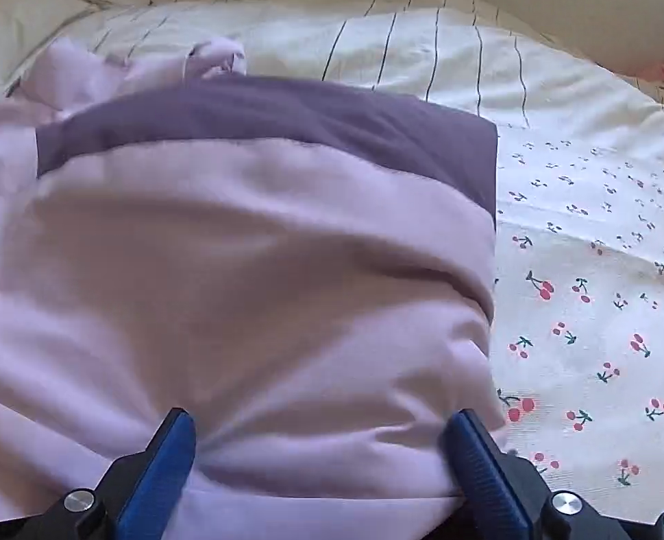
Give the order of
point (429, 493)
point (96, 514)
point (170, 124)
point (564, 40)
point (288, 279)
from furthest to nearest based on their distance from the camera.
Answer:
point (564, 40) → point (170, 124) → point (288, 279) → point (429, 493) → point (96, 514)

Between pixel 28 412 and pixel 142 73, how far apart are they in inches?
10.59

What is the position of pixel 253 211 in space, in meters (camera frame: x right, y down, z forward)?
(-0.021, -0.016, 0.114)

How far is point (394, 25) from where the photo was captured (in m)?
0.462

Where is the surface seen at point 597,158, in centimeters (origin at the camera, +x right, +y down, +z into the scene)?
(25.3, -11.2, 33.7)

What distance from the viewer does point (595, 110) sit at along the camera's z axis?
1.388ft

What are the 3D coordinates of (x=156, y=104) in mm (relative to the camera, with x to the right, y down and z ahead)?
(-71, -70, 156)

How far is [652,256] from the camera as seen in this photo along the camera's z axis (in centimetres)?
23.7

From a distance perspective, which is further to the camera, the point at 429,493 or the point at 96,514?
the point at 429,493

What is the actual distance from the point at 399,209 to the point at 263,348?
55 mm

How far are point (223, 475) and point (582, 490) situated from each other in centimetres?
13.2

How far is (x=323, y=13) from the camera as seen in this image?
0.522m

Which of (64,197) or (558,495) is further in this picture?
(64,197)

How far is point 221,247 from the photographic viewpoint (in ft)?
0.368

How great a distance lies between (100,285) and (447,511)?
114 millimetres

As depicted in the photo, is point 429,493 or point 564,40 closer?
point 429,493

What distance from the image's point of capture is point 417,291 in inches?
4.37

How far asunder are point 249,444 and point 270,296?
1.50 inches

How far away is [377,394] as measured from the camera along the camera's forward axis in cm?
9.5

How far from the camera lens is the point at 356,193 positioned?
12.2 centimetres

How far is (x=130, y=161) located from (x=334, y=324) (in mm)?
89

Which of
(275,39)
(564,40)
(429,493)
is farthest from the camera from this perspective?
(564,40)

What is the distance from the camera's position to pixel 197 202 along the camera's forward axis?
118mm
